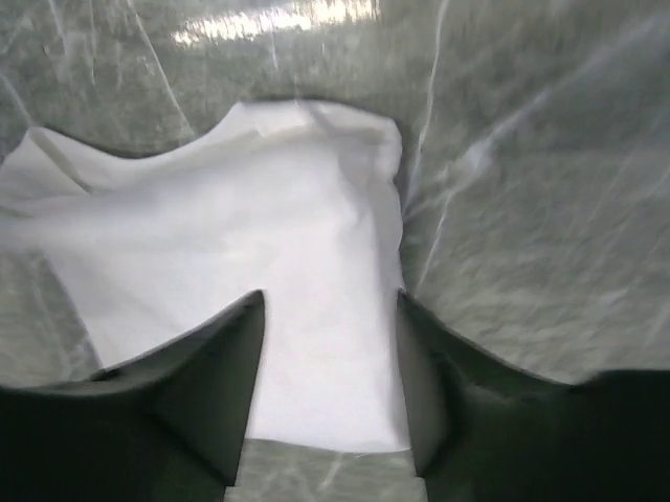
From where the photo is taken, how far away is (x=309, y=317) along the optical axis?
223 mm

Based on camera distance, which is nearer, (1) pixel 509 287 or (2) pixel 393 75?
(2) pixel 393 75

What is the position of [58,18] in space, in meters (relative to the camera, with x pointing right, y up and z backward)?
(-0.148, 0.120, -0.212)

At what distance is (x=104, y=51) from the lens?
215 mm

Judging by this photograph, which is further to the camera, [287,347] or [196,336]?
[287,347]

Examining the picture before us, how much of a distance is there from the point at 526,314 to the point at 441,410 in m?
0.184

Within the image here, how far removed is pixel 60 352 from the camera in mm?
393

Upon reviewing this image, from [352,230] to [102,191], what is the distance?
0.179 m

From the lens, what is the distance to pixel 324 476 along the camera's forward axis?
1.252 ft

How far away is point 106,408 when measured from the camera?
0.158 ft

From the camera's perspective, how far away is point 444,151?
19.6 cm

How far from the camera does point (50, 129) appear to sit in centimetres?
25.2

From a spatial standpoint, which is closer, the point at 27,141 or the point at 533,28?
the point at 533,28

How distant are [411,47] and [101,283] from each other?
238mm

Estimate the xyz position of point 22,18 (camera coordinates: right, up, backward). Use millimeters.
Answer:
(-171, 123, -218)

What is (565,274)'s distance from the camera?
0.212m

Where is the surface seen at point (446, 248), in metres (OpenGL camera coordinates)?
(0.056, 0.000, -0.223)

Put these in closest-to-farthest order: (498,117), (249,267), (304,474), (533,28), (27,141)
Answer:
(533,28) < (498,117) < (249,267) < (27,141) < (304,474)

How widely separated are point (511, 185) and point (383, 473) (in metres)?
0.278

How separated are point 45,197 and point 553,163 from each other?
31.7cm

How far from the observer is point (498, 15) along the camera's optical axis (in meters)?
0.162

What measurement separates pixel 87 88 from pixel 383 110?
16.9 centimetres

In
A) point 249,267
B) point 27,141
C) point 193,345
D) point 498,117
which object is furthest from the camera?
point 27,141
